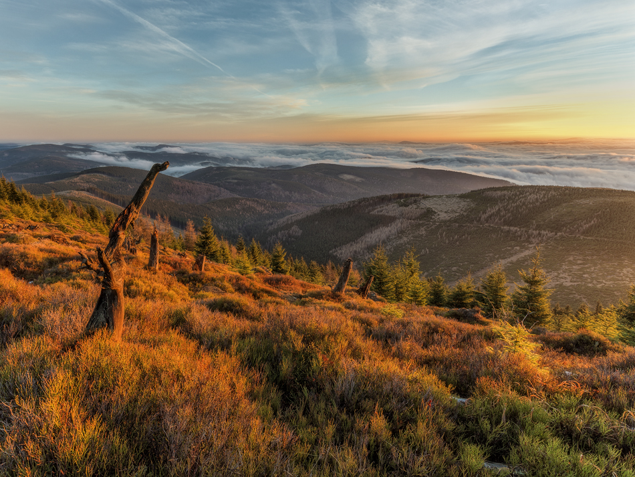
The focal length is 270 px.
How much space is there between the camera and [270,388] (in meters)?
3.49

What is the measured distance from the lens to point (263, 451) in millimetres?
2223

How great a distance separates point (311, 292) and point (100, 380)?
40.4ft

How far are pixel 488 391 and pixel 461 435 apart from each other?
102 centimetres

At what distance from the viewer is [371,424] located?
2.83 metres

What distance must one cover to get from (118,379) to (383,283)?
2779 centimetres

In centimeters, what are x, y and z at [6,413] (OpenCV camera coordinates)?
(-264, 149, 227)

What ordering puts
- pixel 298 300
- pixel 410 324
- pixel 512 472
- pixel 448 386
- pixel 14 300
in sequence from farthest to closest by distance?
pixel 298 300, pixel 410 324, pixel 14 300, pixel 448 386, pixel 512 472

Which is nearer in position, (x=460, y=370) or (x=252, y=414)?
(x=252, y=414)

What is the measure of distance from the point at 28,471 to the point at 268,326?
403 centimetres

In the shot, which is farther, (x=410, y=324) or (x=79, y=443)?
(x=410, y=324)

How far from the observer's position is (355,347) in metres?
5.04

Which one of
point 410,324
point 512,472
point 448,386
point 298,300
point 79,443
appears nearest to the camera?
point 79,443

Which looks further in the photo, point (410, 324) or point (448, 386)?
point (410, 324)

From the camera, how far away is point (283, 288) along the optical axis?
1758 centimetres

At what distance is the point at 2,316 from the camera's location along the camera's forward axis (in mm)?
4473

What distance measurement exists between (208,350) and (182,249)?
6042 cm

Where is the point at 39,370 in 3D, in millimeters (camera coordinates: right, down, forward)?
(-2947, 1394, 2834)

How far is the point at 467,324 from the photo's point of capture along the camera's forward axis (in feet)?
31.7

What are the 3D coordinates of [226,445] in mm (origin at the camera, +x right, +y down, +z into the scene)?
(-779, 1763, 2285)

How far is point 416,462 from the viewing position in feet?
7.61

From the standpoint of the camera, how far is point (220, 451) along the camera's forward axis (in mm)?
2170

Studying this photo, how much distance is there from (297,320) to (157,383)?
342cm
